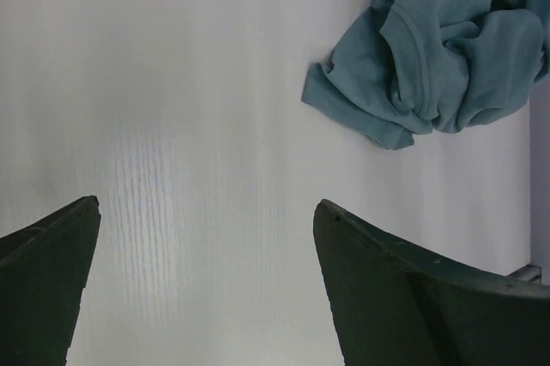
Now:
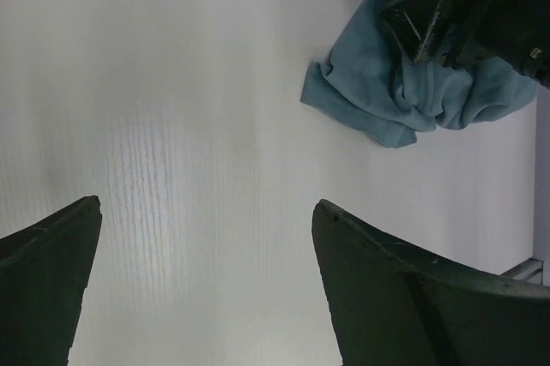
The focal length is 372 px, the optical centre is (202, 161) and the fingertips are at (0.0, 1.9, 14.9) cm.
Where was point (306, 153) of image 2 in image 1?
[307, 152]
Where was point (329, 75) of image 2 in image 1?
[331, 73]
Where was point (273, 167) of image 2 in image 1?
[275, 165]
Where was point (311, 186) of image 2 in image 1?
[312, 186]
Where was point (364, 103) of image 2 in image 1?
[364, 103]
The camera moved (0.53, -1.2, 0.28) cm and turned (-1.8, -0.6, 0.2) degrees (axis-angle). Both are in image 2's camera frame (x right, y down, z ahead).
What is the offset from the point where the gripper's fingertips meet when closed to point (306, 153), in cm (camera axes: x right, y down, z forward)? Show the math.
In image 1: (307, 152)
Lens distortion: small
Without the rotation = (307, 152) rotated by (1.8, 0.6, -0.2) degrees = (311, 140)
Shift in y = 140 - 153 = -13 px
Pixels from centre = 140 - 161 = -21 px
Depth = (focal length × move down - pixels from centre × move ahead) / shift = (372 × (-1.2) - (-21) × 0.28) / (-13) = (-446.4 - (-5.88)) / (-13) = -440.52 / (-13) = 33.9 cm
Right of the camera = (x - centre x) × depth / focal length = (306 - 202) × 33.9 / 372 = 9.5 cm
Down from the camera = (y - centre y) × depth / focal length = (153 - 161) × 33.9 / 372 = -0.7 cm
Offset = (right, down, depth) - fingertips = (9.5, -0.7, 33.9) - (0.0, 1.9, 14.9) = (9.5, -2.6, 19.0) cm
Between the fingers? no
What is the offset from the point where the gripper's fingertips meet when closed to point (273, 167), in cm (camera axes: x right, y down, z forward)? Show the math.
In image 1: (275, 165)
Lens distortion: small
Without the rotation = (275, 165) rotated by (1.8, 0.6, -0.2) degrees = (279, 153)
Shift in y = 153 - 167 = -14 px
Pixels from centre = 153 - 161 = -8 px
Depth = (focal length × move down - pixels from centre × move ahead) / shift = (372 × (-1.2) - (-8) × 0.28) / (-14) = (-446.4 - (-2.24)) / (-14) = -444.16 / (-14) = 31.7 cm
Right of the camera = (x - centre x) × depth / focal length = (273 - 202) × 31.7 / 372 = 6.1 cm
Down from the camera = (y - centre y) × depth / focal length = (167 - 161) × 31.7 / 372 = 0.5 cm
Offset = (right, down, depth) - fingertips = (6.1, 0.5, 31.7) - (0.0, 1.9, 14.9) = (6.1, -1.4, 16.8) cm
Between the fingers? no
